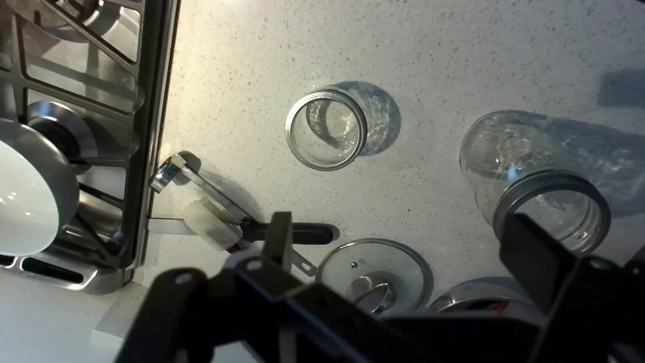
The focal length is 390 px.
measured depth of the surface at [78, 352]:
56.8 cm
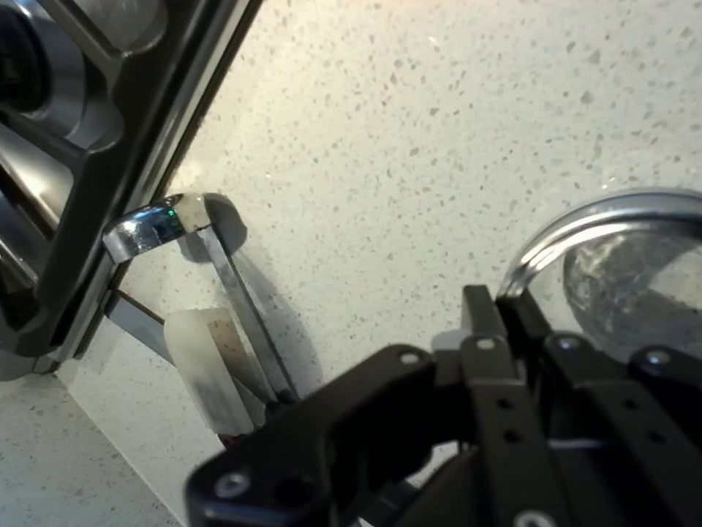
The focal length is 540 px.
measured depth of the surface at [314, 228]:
28.4 cm
